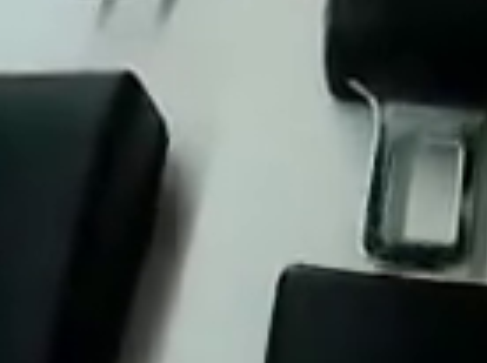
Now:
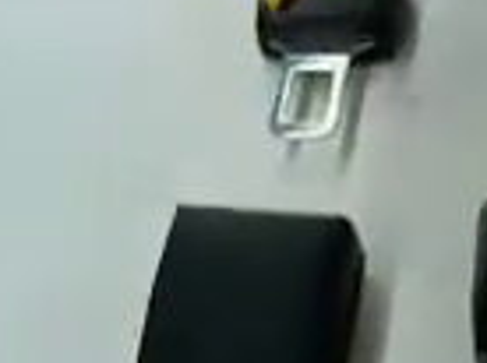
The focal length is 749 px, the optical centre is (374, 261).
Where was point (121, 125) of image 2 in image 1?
out of view
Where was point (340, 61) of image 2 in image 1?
out of view
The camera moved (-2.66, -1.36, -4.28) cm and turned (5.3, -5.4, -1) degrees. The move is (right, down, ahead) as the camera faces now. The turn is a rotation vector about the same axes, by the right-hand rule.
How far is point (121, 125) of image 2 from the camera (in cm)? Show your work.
Match in image 1: out of view, so can't triangulate
Depth ≈ 24.9 cm
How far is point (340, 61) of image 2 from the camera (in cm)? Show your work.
Match in image 1: out of view, so can't triangulate
Depth ≈ 24.5 cm
